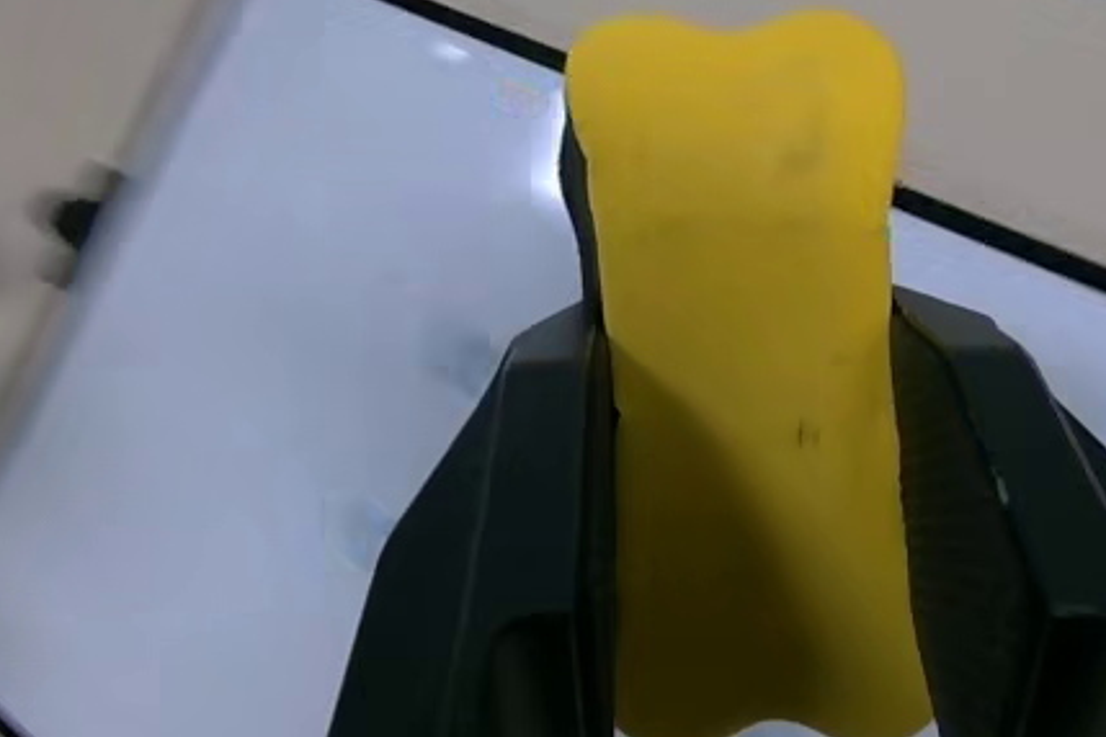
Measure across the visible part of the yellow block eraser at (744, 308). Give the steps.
Real size ≈ 6.4 cm
Edge pixels: (732, 30), (763, 720)
Size in the image = √((763 - 732)² + (720 - 30)²) = 691 px
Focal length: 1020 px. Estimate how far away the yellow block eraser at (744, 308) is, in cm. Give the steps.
Depth = focal length · real size / size in the image = 1020 · 6.4 / 691 = 9.4 cm
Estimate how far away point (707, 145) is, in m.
0.093
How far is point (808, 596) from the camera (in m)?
0.090
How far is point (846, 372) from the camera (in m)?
0.089
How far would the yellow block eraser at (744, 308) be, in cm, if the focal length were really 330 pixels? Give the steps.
Depth = focal length · real size / size in the image = 330 · 6.4 / 691 = 3.1 cm
